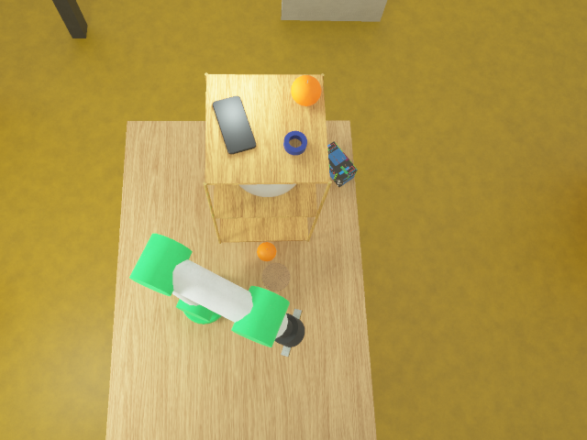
depth of the box at column 339, row 165 - 169 cm
the phone at column 234, row 125 distance from viewpoint - 120 cm
the coaster at column 275, row 277 z-depth - 162 cm
the spot at column 493, row 288 observed depth - 246 cm
distance from camera to the spot at column 129, row 90 - 265 cm
